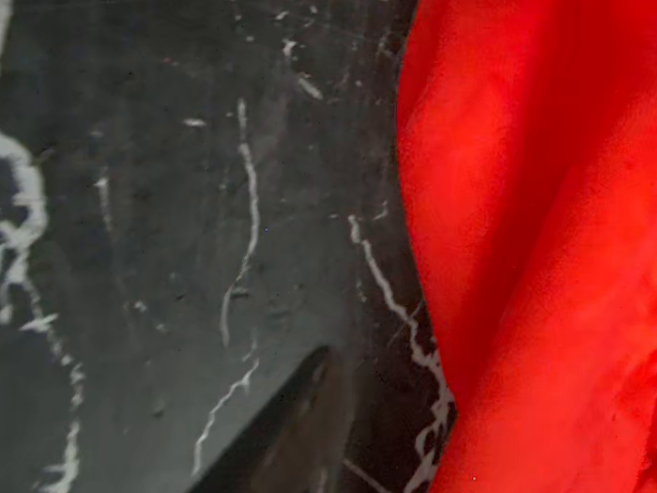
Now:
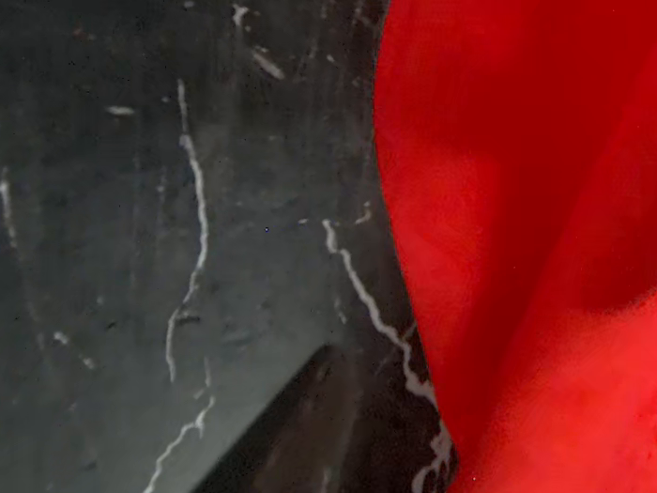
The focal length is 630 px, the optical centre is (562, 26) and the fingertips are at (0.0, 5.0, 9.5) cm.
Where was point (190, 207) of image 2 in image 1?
[245, 202]
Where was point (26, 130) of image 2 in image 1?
[122, 136]
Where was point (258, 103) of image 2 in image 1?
[301, 119]
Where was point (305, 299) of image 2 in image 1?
[333, 280]
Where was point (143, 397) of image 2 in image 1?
[202, 358]
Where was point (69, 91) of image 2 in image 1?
[156, 107]
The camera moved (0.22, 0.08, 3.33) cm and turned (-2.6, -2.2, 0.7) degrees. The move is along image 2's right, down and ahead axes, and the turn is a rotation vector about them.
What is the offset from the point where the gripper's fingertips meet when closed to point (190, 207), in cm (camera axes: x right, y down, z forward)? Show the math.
In image 1: (245, 202)
Lens distortion: small
With the camera's turn undone = (245, 202) rotated by (2.6, 2.2, -0.7) degrees = (280, 172)
Disparity in x = 280 - 190 = 90 px
Pixels from centre = 280 - 562 = -282 px
Depth = (focal length × move right - pixels from centre × move ahead) / disparity = (630 × 0.22 - (-282) × 3.33) / 90 = (138.6 - (-939.06)) / 90 = 1077.66 / 90 = 12.0 cm
Right of the camera ≈ -7.1 cm
Down from the camera ≈ 3.2 cm
Offset = (right, down, depth) - fingertips = (-7.1, 3.2, 12.0) - (0.0, 5.0, 9.5) = (-7.1, -1.8, 2.5) cm
Between the fingers? no
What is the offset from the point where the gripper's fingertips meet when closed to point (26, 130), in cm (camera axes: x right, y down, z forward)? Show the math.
In image 1: (122, 136)
Lens distortion: small
With the camera's turn undone = (122, 136) rotated by (2.6, 2.2, -0.7) degrees = (161, 109)
Disparity in x = 161 - 26 = 135 px
Pixels from centre = 161 - 562 = -401 px
Depth = (focal length × move right - pixels from centre × move ahead) / disparity = (630 × 0.22 - (-401) × 3.33) / 135 = (138.6 - (-1335.33)) / 135 = 1473.93 / 135 = 10.9 cm
Right of the camera = (x - centre x) × depth / focal length = (26 - 562) × 10.9 / 630 = -9.3 cm
Down from the camera = (y - centre y) × depth / focal length = (130 - 26) × 10.9 / 630 = 1.8 cm
Offset = (right, down, depth) - fingertips = (-9.3, 1.8, 10.9) - (0.0, 5.0, 9.5) = (-9.3, -3.2, 1.4) cm
Between the fingers? no
